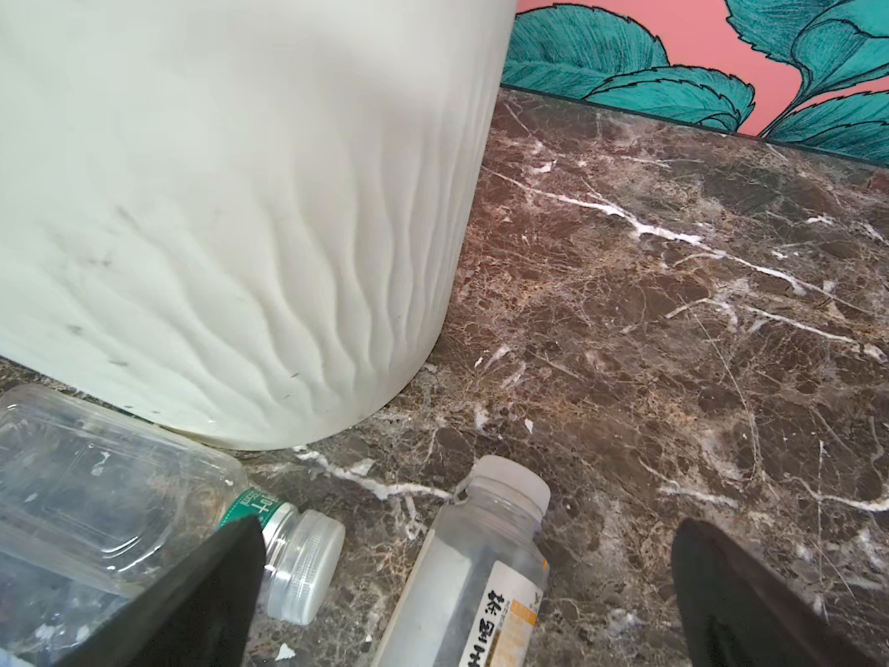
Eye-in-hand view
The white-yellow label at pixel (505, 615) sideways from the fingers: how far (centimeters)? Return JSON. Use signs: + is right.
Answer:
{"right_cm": 1.8}
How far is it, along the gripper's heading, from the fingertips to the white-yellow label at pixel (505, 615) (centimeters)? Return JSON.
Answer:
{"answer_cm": 3.6}
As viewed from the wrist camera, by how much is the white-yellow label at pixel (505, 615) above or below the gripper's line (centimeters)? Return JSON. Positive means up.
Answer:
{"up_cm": -9.3}
